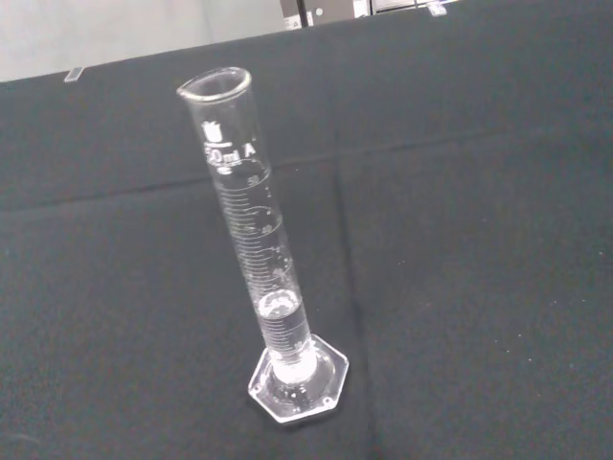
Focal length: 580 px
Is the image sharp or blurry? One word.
Blurry
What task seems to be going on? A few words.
Possibly measuring or handling a liquid
camera to the spot at x=558, y=100 distance pls
(in meters)
0.560 m.
Assess if the graduated cylinder at pixel x=262, y=287 is at a larger distance from the camera than the spot at x=447, y=150. Yes or no?
No.
Give the 3D distance separating the spot at x=558, y=100 and the spot at x=147, y=80. (in meters)
0.486 m.
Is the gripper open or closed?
No gripper is visible in the photo, so it can't be told.
The graduated cylinder at pixel x=262, y=287 and the spot at x=184, y=161: distance in meters?
0.319 m.
